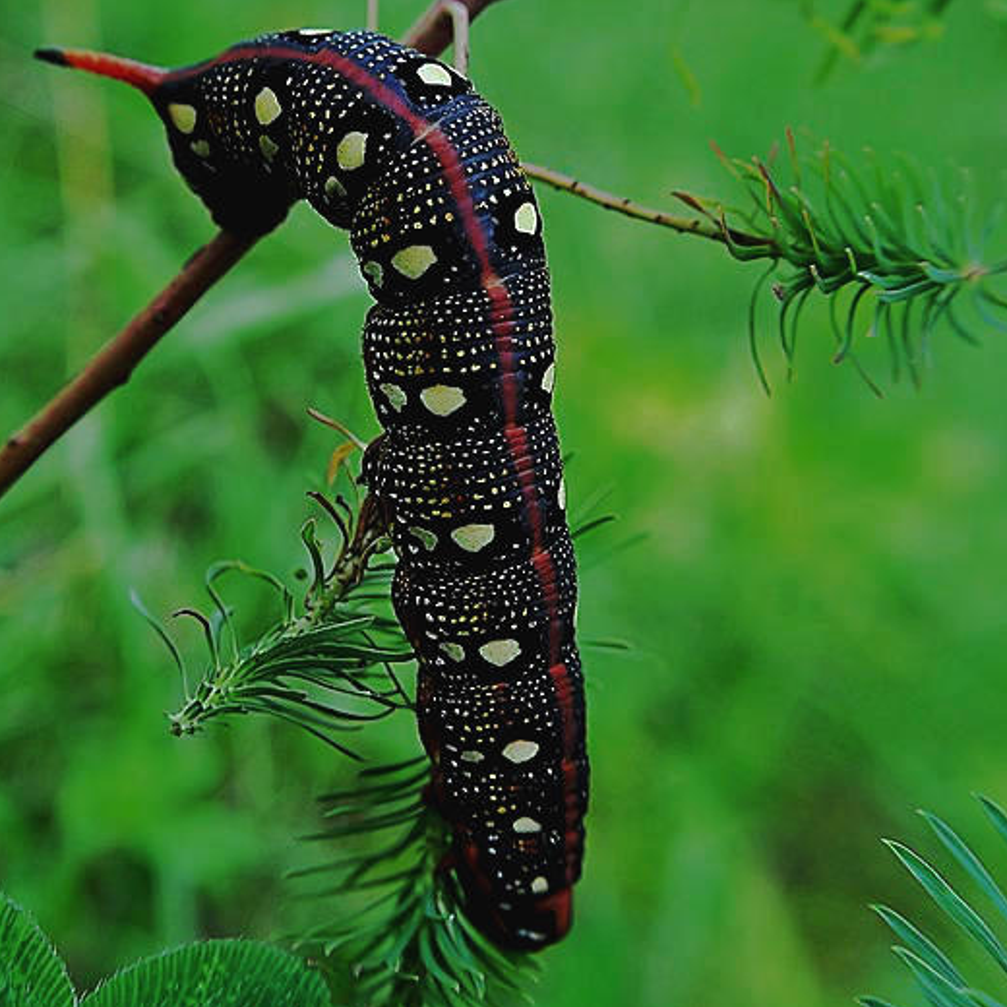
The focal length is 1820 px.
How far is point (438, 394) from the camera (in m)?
0.130
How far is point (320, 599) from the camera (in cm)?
12.0
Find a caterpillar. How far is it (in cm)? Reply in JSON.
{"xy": [434, 411], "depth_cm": 13.0}
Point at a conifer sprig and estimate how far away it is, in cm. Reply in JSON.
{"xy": [303, 640], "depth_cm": 11.5}
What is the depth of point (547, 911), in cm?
13.2
